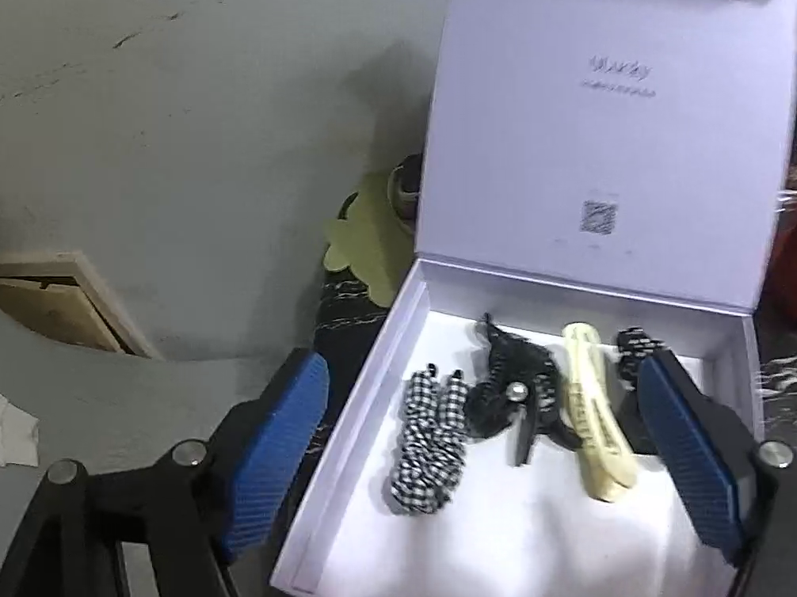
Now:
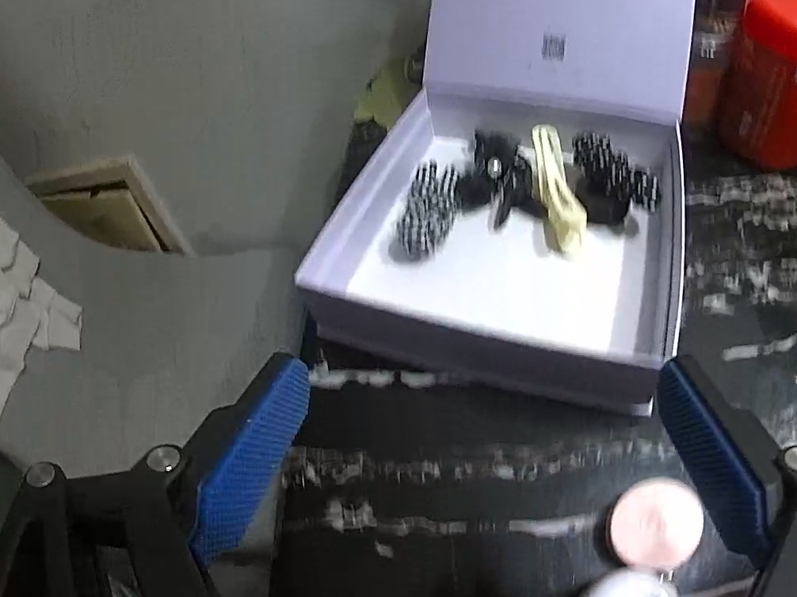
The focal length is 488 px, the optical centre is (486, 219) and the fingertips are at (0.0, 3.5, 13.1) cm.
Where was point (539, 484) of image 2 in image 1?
out of view
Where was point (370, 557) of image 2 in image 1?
out of view
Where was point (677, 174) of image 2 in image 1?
[744, 374]
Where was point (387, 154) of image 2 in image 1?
[377, 360]
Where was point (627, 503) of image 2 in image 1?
out of view
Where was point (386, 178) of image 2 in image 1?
[376, 394]
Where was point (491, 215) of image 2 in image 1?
[511, 447]
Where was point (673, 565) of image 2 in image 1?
out of view
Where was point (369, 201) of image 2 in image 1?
[358, 429]
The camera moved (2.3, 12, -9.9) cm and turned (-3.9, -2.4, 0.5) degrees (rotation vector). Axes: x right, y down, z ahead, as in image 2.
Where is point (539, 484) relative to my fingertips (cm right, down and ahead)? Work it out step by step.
Same point in image 1: out of view, so can't triangulate
Depth ≈ 24.2 cm
Right of the camera ≈ 3.0 cm
Down from the camera ≈ 14.9 cm
Offset = (right, down, depth) - fingertips = (3.0, 14.9, 24.2) - (0.0, 3.5, 13.1) = (3.0, 11.4, 11.1) cm
Between the fingers? no
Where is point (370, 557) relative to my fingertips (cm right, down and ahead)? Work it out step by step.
Same point in image 1: out of view, so can't triangulate
Depth ≈ 21.3 cm
Right of the camera ≈ -6.3 cm
Down from the camera ≈ 18.4 cm
Offset = (right, down, depth) - fingertips = (-6.3, 18.4, 21.3) - (0.0, 3.5, 13.1) = (-6.3, 14.9, 8.2) cm
Between the fingers? no
